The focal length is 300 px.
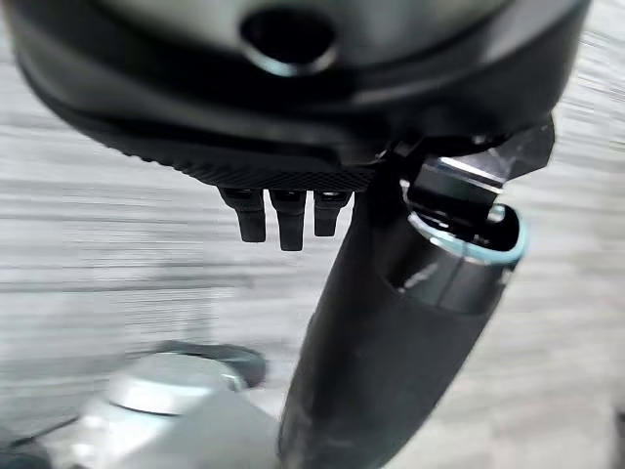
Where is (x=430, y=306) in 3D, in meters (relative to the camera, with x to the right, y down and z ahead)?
(0.021, 0.012, 0.061)

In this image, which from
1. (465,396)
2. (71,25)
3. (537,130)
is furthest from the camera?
(465,396)

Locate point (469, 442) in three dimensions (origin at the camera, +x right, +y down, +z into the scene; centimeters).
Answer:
(33.0, 45.3, 68.4)

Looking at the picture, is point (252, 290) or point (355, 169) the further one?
point (252, 290)

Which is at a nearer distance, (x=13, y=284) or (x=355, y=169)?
(x=355, y=169)

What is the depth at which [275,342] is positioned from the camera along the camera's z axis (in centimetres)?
53.7

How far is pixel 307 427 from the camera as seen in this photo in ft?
0.30

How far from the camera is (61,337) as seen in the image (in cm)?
46.4

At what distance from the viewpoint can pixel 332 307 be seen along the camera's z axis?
7.9 cm

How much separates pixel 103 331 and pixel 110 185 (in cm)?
23.6

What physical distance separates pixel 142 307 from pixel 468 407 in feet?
2.33

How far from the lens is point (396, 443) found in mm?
87

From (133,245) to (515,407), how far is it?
35.40 inches

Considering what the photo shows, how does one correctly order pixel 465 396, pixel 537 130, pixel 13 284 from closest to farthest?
pixel 537 130
pixel 13 284
pixel 465 396

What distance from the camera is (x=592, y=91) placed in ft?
2.29

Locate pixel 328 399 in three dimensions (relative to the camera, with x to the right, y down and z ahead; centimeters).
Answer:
(0.1, 4.4, 8.4)

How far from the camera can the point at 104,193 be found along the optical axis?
478 mm

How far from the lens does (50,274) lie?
0.46 meters

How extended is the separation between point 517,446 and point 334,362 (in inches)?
36.24

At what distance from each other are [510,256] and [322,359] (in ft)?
0.18

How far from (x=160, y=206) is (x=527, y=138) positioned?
541 millimetres

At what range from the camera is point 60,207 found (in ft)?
1.52
